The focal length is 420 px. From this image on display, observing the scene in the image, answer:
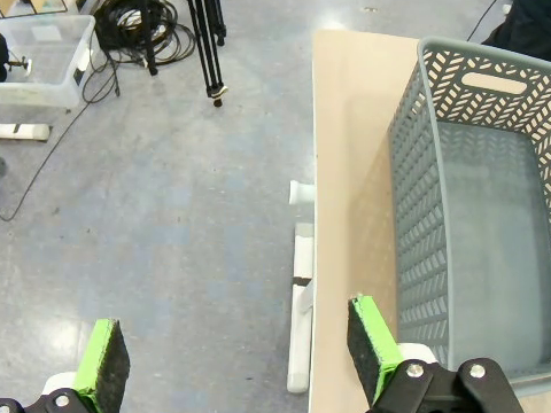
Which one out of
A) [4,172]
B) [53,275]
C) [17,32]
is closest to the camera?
[53,275]

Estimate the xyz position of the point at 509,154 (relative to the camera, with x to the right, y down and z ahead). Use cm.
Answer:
(28.4, -6.0, 44.6)

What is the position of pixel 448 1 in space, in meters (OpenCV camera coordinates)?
(0.867, -0.991, 1.748)

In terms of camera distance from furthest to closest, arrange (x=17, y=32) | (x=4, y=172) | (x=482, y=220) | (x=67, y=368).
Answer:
(x=17, y=32)
(x=4, y=172)
(x=67, y=368)
(x=482, y=220)

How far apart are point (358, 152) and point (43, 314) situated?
1.171 m

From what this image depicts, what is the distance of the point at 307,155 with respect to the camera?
4.614ft

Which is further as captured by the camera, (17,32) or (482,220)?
(17,32)

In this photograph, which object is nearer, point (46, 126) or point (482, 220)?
point (482, 220)

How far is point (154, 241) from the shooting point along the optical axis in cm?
126.9

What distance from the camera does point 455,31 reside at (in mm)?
1677

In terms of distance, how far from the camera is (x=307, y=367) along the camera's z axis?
111.0cm

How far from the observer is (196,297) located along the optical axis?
4.010 feet

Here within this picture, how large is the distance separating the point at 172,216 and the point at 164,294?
0.252 metres

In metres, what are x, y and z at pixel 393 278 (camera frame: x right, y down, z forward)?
(0.116, 0.070, 0.393)

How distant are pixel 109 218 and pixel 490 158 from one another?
1162 millimetres

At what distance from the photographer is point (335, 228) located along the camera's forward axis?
0.406 meters

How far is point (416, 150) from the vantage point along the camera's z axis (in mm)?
356

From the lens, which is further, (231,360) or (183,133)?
(183,133)

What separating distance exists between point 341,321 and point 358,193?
13.1cm

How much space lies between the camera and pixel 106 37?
1525mm

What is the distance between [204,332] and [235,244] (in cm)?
28.7

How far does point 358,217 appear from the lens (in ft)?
1.352

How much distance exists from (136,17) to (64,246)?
1.012 metres
